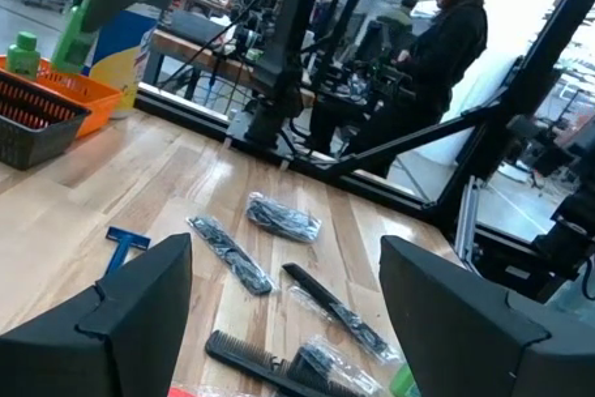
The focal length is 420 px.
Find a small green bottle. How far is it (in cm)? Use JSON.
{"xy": [24, 54], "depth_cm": 52.0}
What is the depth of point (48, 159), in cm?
47.9
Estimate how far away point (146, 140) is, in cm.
64.0
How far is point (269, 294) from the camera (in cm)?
40.6
